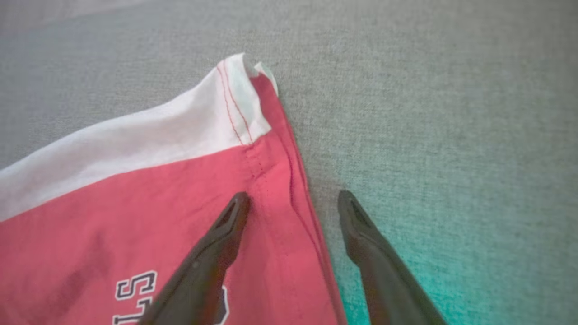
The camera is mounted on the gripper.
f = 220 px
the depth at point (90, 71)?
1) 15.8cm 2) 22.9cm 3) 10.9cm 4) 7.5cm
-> 1)
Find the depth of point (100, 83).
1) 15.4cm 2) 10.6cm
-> 1)
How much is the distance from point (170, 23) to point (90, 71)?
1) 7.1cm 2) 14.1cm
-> 1)
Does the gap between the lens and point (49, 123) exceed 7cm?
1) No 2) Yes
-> 2)
